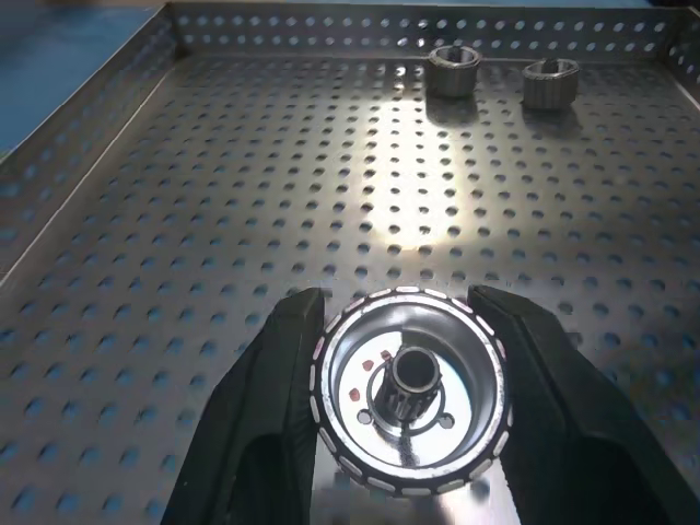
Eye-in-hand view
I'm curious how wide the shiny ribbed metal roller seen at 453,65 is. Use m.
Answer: 0.035 metres
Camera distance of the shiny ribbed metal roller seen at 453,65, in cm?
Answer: 29.7 centimetres
